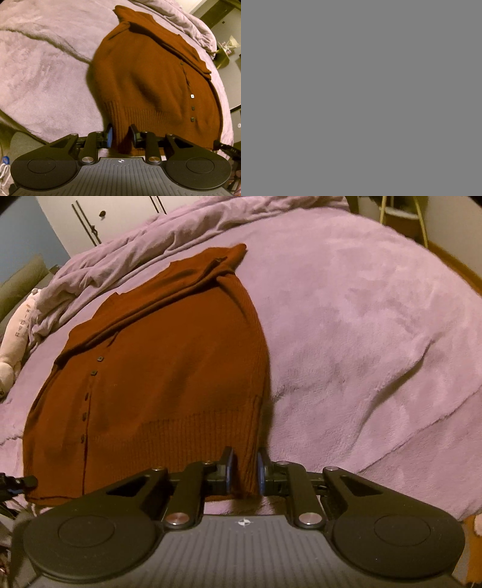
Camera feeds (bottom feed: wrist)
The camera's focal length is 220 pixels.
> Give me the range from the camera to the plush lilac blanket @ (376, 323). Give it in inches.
7
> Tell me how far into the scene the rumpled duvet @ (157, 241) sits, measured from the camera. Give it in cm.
56
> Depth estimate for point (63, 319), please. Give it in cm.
66
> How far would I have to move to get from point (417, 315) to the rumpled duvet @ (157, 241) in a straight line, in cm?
74
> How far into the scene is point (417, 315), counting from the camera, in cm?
17
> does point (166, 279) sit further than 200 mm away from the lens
Yes.
